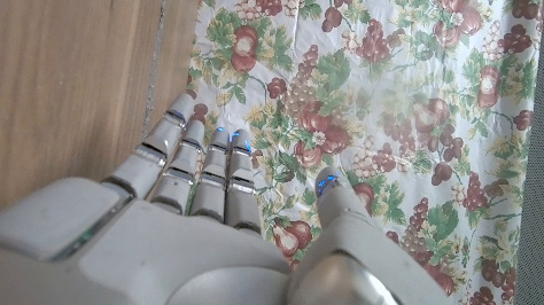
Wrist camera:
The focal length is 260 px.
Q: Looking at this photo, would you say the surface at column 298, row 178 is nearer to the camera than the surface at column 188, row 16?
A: no
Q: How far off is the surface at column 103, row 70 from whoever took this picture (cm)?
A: about 16.2 cm
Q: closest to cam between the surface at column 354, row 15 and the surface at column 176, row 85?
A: the surface at column 176, row 85
